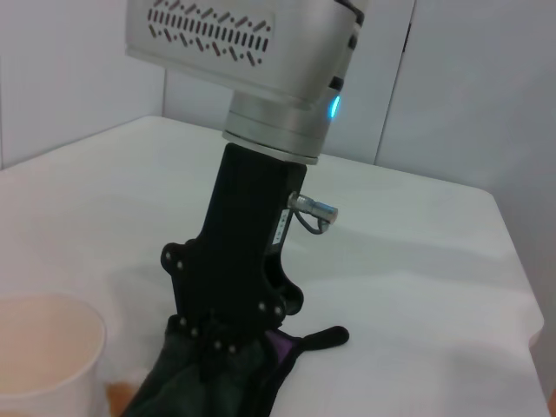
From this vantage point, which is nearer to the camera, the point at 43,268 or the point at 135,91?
the point at 43,268

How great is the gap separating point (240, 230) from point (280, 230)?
2.1 centimetres

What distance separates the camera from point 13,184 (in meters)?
0.583

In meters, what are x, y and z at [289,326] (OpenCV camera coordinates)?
(0.014, 0.092, 0.425)

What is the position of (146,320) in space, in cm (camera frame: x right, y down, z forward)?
(-9.5, 8.2, 40.1)

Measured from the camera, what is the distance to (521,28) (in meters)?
0.769

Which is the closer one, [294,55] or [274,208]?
[294,55]

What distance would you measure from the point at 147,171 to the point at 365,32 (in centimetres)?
40.6

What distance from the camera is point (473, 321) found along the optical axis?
480 millimetres

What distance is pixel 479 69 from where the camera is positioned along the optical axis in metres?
0.801

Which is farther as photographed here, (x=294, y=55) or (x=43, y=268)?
(x=43, y=268)

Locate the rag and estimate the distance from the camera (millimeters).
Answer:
(217, 382), 291 millimeters

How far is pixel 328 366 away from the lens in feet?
1.270

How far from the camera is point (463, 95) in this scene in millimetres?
820

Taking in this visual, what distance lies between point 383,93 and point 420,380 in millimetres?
561

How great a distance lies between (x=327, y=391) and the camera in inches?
14.27

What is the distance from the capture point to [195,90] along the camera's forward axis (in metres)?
0.940

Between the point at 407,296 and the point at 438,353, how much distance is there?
0.081 meters
